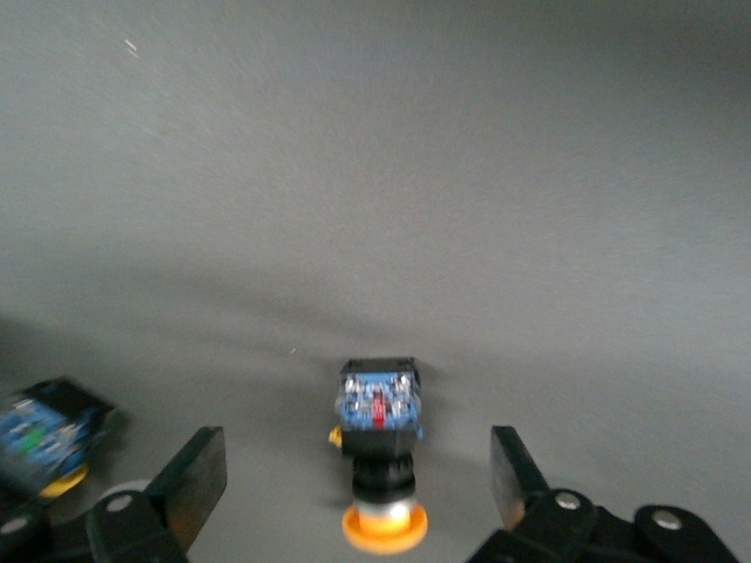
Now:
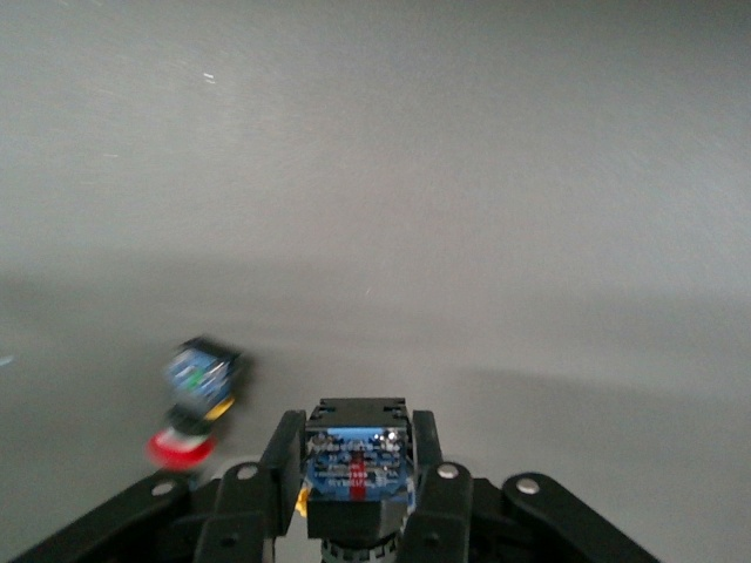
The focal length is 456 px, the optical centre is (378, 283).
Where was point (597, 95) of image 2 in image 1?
[610, 153]
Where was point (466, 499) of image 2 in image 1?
on the gripper
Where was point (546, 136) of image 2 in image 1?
[543, 192]
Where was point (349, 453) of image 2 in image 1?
moved
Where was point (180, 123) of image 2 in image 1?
[83, 98]
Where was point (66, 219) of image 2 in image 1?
out of view
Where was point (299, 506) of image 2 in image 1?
moved
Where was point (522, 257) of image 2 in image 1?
[495, 337]
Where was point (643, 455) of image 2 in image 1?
out of view
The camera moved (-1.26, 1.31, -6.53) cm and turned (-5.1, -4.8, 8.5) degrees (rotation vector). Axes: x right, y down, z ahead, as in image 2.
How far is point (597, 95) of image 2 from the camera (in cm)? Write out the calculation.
Match in image 1: (610, 153)
Lens distortion: small
Without the rotation = (610, 153) rotated by (5.1, 4.8, -8.5) degrees = (642, 61)
Disparity in x = 642 − 597 = 45 px
Pixels from centre = 642 − 378 = 264 px
Depth = (focal length × move right − pixels from centre × move ahead) / disparity = (456 × (-1.26) − 264 × (-6.53)) / 45 = (-574.56 − (-1723.92)) / 45 = 1149.36 / 45 = 25.5 cm
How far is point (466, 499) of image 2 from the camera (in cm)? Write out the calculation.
Match in image 1: it moves with the camera, so can't triangulate
Depth ≈ 10.7 cm
